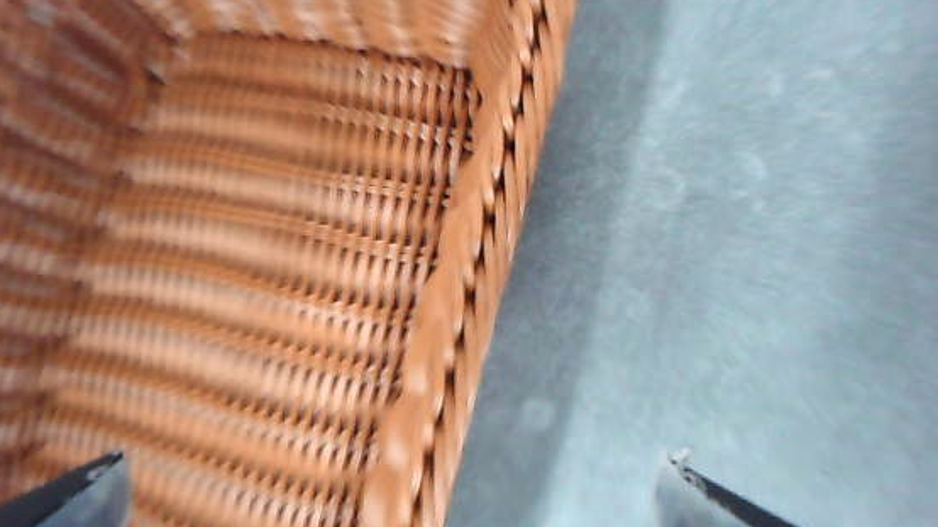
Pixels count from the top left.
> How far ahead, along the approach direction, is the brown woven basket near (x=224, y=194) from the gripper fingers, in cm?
16.3 cm
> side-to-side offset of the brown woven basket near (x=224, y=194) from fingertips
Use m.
left 0.067 m
